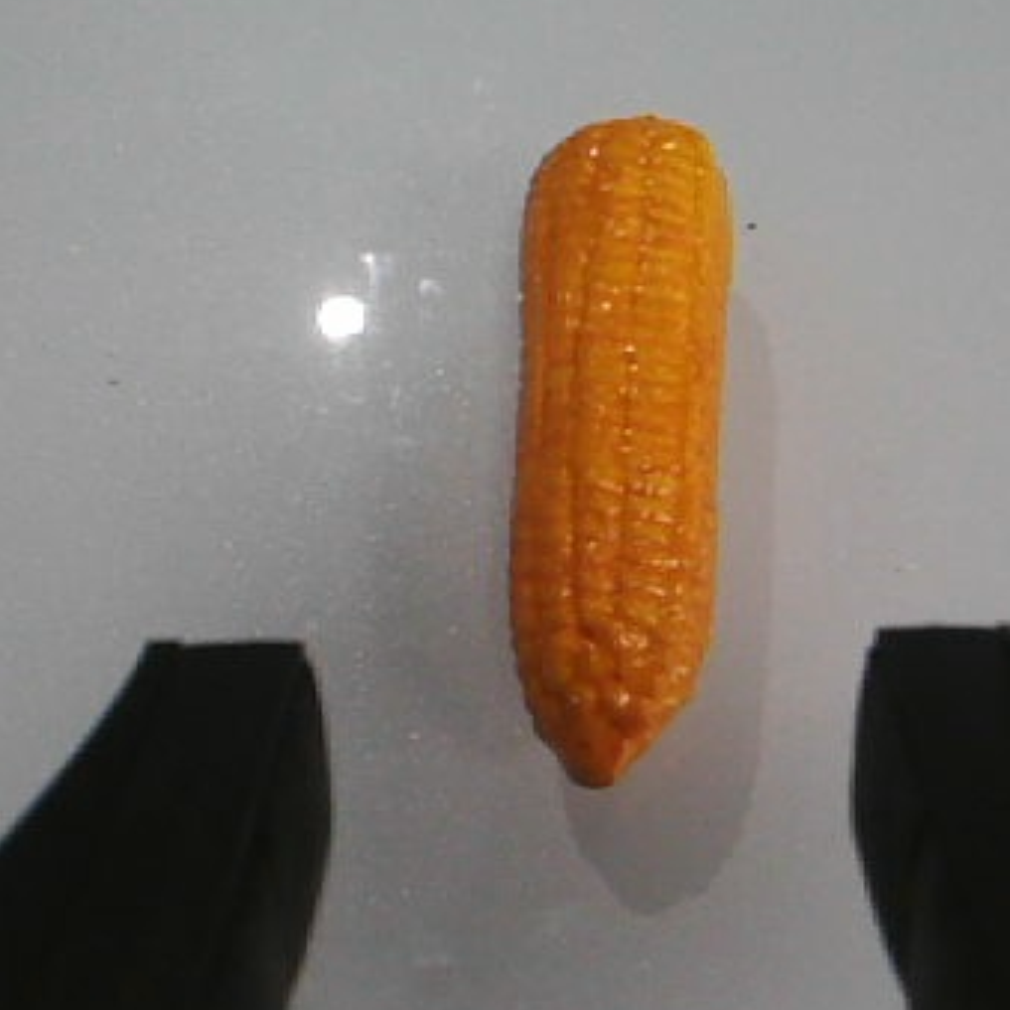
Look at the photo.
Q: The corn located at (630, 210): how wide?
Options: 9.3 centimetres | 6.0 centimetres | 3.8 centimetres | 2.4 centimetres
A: 3.8 centimetres
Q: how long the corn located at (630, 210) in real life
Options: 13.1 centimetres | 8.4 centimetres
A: 13.1 centimetres
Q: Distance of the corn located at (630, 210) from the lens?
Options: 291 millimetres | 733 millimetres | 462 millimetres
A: 291 millimetres
